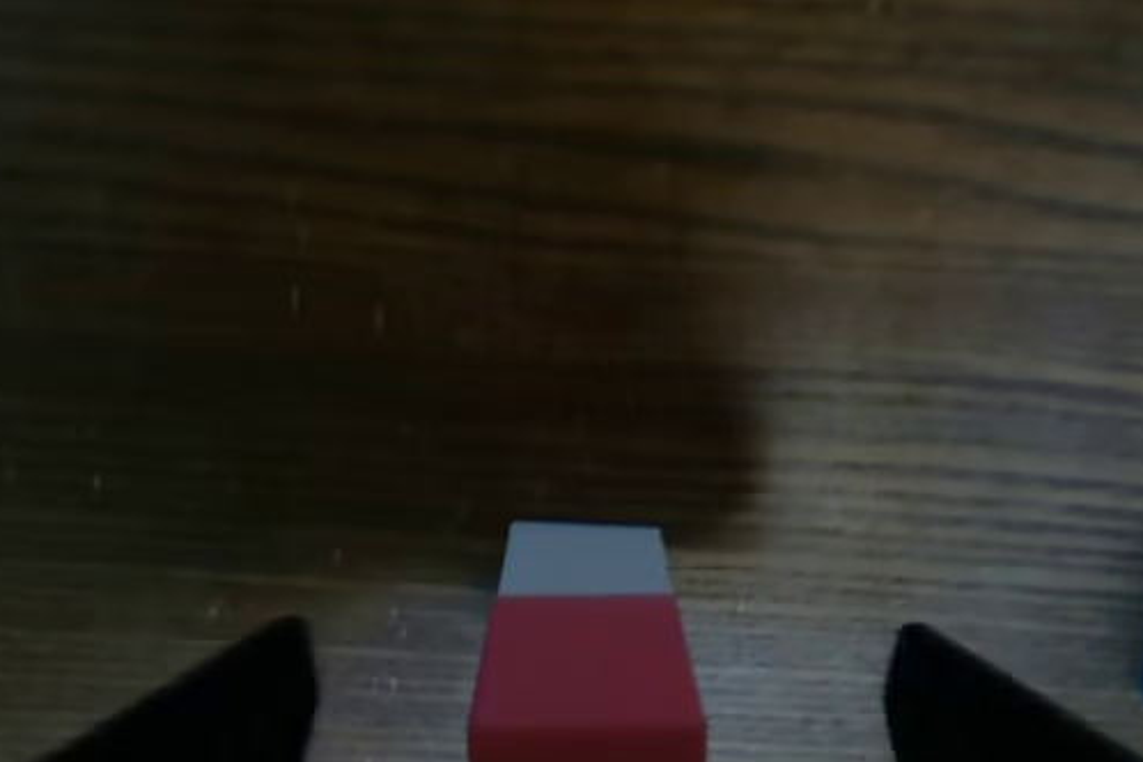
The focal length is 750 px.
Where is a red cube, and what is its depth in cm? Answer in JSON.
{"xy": [588, 703], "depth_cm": 8.1}
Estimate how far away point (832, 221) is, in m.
0.117
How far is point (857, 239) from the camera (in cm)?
11.8
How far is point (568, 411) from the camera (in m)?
0.124
